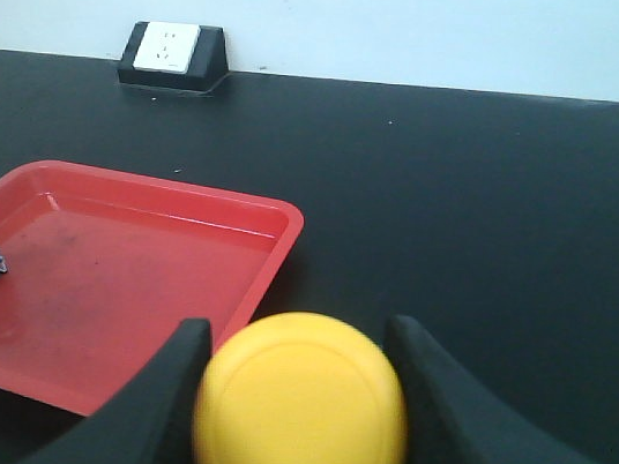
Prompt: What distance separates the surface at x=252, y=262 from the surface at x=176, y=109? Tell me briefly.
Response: Straight line: 36.8 cm.

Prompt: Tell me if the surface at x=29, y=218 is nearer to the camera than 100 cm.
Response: yes

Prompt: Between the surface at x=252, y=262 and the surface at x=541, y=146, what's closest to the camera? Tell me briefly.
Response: That's the surface at x=252, y=262.

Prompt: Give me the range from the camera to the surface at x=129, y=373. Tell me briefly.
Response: It's about 43.1 cm away.

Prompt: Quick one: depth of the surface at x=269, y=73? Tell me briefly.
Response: Its depth is about 90.0 cm.

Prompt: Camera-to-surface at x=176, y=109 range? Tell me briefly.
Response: 80.4 cm.

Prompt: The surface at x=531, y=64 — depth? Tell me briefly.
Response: The depth is 79.1 cm.

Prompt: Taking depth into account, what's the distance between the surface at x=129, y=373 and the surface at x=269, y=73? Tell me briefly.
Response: I get 59.5 cm.

